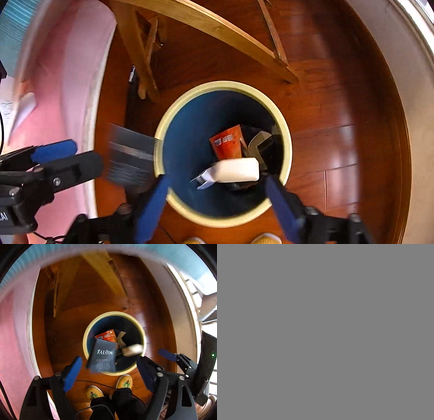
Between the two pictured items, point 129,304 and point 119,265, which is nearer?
point 129,304

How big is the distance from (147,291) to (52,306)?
31.45 inches

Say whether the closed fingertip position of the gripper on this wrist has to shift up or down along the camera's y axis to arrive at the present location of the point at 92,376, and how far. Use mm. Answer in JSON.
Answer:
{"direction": "down", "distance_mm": 236}

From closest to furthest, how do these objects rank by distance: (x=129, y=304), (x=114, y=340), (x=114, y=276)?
1. (x=114, y=276)
2. (x=114, y=340)
3. (x=129, y=304)

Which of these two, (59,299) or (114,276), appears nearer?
(114,276)

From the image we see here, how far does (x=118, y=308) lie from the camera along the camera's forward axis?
1.826 ft

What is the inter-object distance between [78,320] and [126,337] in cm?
32.1

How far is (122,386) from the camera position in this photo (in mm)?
466

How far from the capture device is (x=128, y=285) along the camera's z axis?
0.589 metres

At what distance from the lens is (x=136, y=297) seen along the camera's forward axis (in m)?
0.589

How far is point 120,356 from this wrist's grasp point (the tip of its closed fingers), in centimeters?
32.3

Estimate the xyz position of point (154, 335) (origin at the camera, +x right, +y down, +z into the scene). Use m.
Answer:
(0.361, -0.004, 0.590)

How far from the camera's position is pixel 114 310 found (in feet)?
1.811

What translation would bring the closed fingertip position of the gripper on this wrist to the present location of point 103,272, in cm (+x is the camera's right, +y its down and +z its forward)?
(-1.3, -21.3, 5.4)

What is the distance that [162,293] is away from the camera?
538mm

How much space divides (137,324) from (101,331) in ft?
0.667

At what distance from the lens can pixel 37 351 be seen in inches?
9.99

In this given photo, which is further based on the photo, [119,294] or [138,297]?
[138,297]

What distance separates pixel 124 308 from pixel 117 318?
0.264 meters

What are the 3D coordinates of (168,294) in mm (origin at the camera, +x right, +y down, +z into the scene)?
(482, -327, 474)

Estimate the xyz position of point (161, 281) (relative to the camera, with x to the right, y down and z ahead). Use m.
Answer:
(0.450, -0.464, 0.490)

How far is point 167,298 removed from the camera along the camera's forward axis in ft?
1.654

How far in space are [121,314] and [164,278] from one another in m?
0.568

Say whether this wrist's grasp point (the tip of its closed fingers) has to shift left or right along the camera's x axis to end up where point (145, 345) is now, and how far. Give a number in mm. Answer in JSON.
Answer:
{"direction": "right", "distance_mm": 147}

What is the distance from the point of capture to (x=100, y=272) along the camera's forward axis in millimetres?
185

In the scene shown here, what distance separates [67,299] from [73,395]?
0.705m

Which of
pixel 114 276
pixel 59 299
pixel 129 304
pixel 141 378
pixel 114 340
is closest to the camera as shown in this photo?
pixel 114 276
